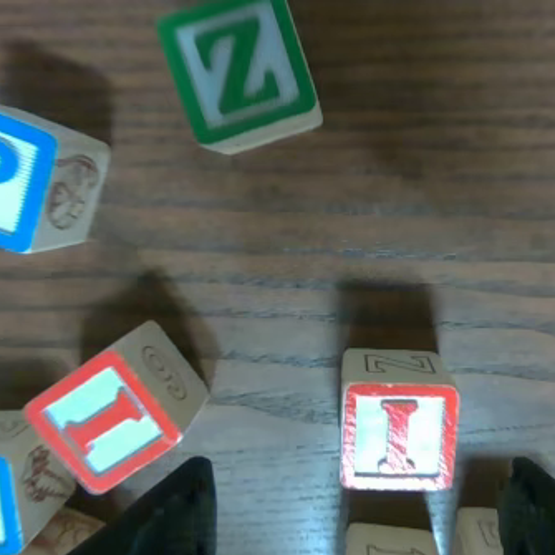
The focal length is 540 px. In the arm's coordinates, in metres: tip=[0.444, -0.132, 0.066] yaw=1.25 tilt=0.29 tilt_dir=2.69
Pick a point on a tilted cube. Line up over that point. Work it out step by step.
Tilted cube: pixel (116, 411)
Spot straight below the gripper: (342, 401)
Offset right in the picture ≈ -0.057 m
Offset up in the picture ≈ -0.003 m
Picture right, in the arm's axes = (cos(yaw), sin(yaw)) = (cos(1.25), sin(1.25)) = (0.315, 0.949)
Picture up, in the arm's axes = (-sin(yaw), cos(yaw)) = (-0.949, 0.315)
Move = offset right * picture right + offset up * picture up = -0.057 * (0.315, 0.949) + (-0.003) * (-0.949, 0.315) = (-0.015, -0.055) m
Goal = tip + move = (0.444, -0.132) + (-0.015, -0.055) = (0.429, -0.187) m
Length of the move = sqrt((-0.015)^2 + (-0.055)^2) = 0.057 m
Lined up already (within 0.02 m)? 0.057 >= 0.02, so no
